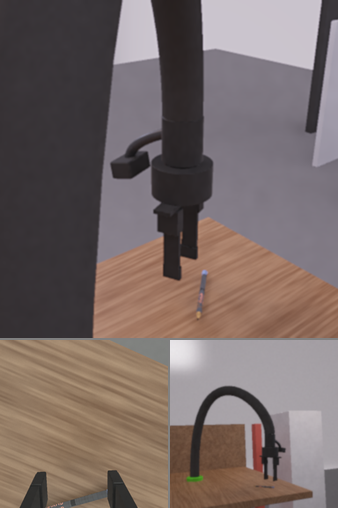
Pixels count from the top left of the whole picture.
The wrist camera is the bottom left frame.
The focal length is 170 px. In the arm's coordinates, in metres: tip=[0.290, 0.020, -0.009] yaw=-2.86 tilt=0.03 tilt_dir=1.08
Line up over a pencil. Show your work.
Pencil: pixel (81, 500)
Where the gripper would land: (77, 468)
Error right in the image: about 0.004 m
Error up in the image: about -0.030 m
Image right, in the arm's axes = (cos(yaw), sin(yaw)) = (cos(-2.86), sin(-2.86)) = (-0.961, -0.278)
Image up, in the arm's axes = (-sin(yaw), cos(yaw)) = (0.278, -0.961)
Move = error right * image right + error up * image up = 0.004 * (-0.961, -0.278) + (-0.030) * (0.278, -0.961) = (-0.012, 0.028) m
Goal = tip + move = (0.290, 0.020) + (-0.012, 0.028) = (0.278, 0.048) m
Distance to move = sqrt((-0.012)^2 + 0.028^2) = 0.030 m
Lined up to begin with (within 0.02 m)? 0.030 >= 0.02, so no
